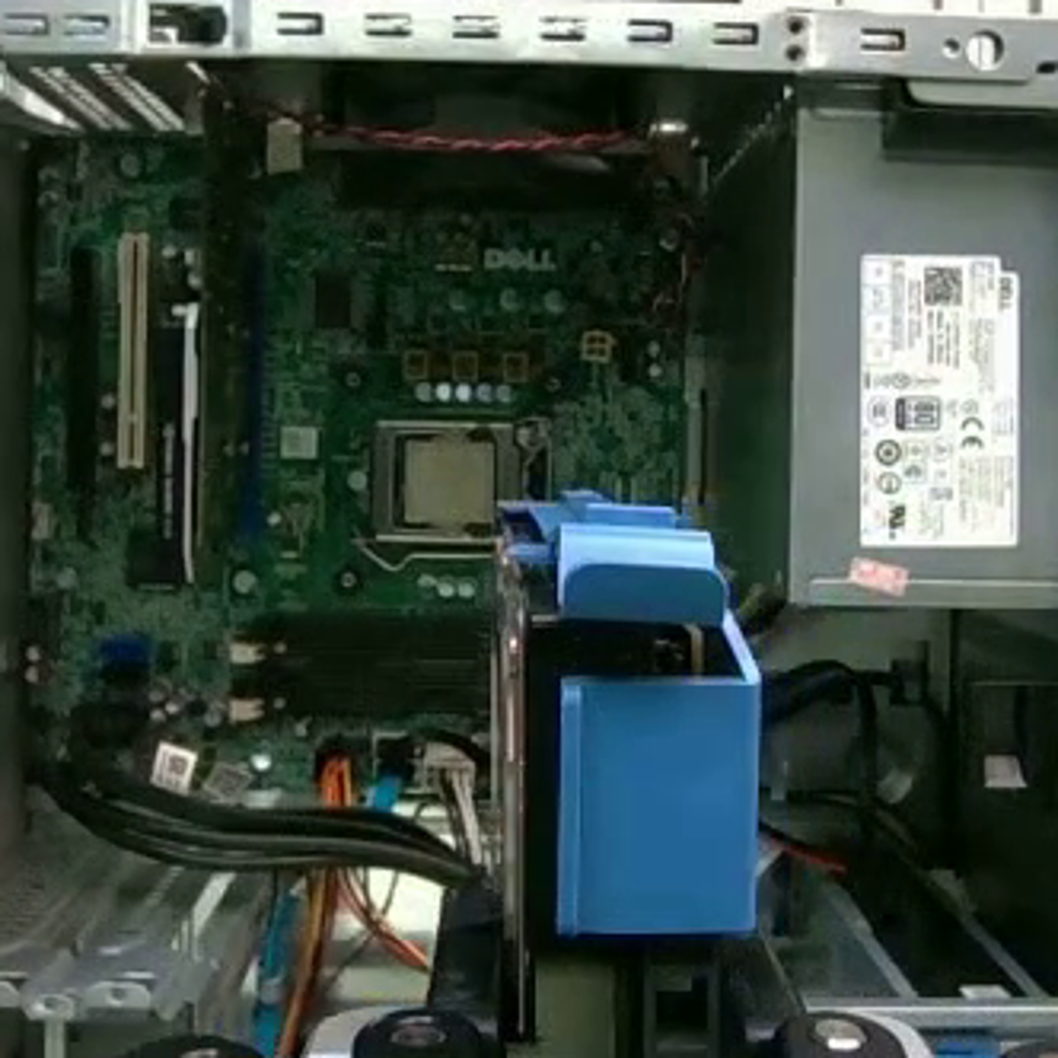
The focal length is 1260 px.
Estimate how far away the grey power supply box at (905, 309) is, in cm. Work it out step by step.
Actual size ~ 13.0 cm
Opposite edges: (895, 597), (913, 107)
Apparent size = sqrt((913 - 895)**2 + (597 - 107)**2) = 490 px
Distance from the camera = focal length * actual size / apparent size = 1260 * 13.0 / 490 = 33.4 cm
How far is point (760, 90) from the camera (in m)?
0.347
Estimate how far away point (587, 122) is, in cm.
34.0
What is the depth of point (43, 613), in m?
0.464
